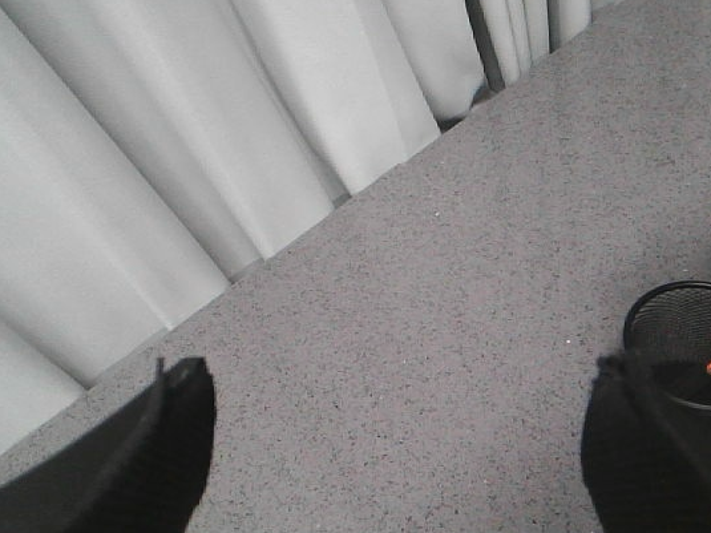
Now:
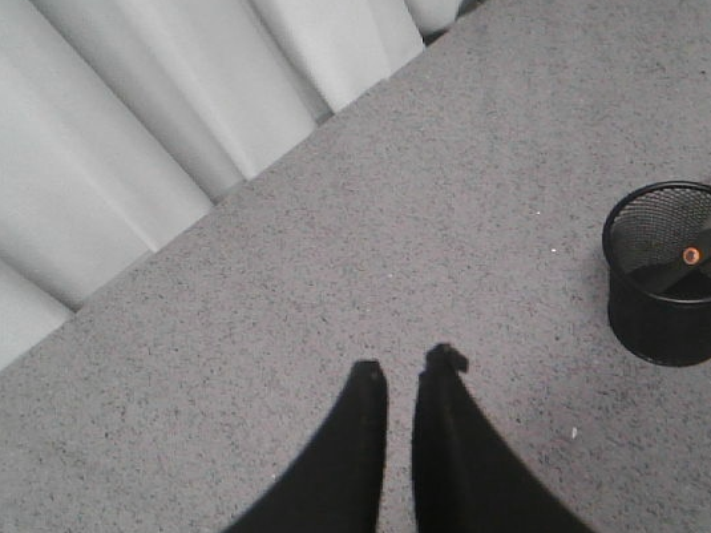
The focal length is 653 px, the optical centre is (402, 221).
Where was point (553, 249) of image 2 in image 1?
[568, 340]
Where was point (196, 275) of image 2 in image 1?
[209, 355]
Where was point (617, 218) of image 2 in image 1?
[637, 315]
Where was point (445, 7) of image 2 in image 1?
[460, 96]
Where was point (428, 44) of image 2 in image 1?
[444, 131]
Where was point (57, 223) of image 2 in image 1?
[76, 301]
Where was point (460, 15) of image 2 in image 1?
[474, 104]
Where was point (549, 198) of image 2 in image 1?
[563, 288]
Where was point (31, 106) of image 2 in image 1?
[62, 190]
